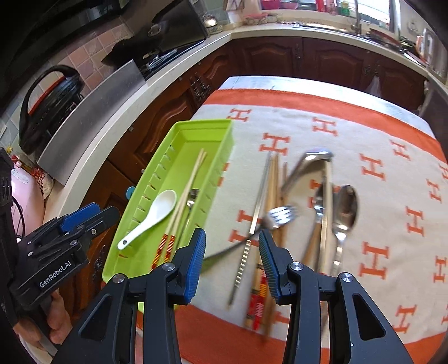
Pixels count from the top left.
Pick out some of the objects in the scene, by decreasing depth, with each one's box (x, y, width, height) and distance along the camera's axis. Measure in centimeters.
1. black gas stove: [139, 40, 65, 40], 48.5 cm
2. green plastic tray: [102, 119, 132, 163], 30.1 cm
3. wooden chopstick: [164, 149, 43, 113], 28.6 cm
4. white ceramic spoon: [117, 190, 60, 60], 25.7 cm
5. silver metal spoon: [175, 188, 25, 60], 24.5 cm
6. silver metal chopstick: [228, 152, 43, 154], 23.7 cm
7. wooden chopstick: [150, 149, 55, 123], 22.6 cm
8. silver metal spoon: [281, 147, 53, 49], 22.1 cm
9. wooden chopstick: [262, 161, 25, 178], 20.0 cm
10. silver metal fork: [204, 205, 93, 56], 19.9 cm
11. silver metal spoon: [330, 185, 28, 92], 17.8 cm
12. silver metal spoon: [302, 184, 22, 88], 17.7 cm
13. wooden chopstick: [245, 153, 34, 178], 17.2 cm

